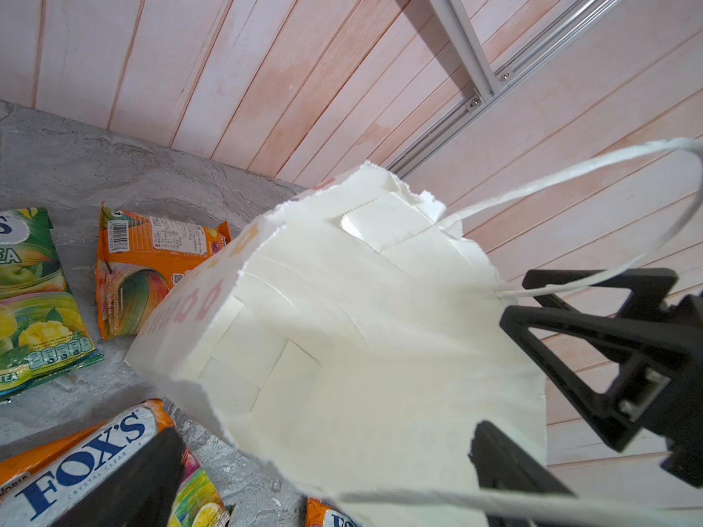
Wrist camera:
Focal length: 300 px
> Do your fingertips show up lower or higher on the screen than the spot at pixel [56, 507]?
Higher.
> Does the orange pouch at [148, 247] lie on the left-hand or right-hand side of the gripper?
Left.
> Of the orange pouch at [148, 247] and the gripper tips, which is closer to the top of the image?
The orange pouch at [148, 247].
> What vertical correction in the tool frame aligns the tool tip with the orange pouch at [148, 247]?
Down by 34 mm.
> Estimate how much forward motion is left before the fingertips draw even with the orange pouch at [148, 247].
226 mm.
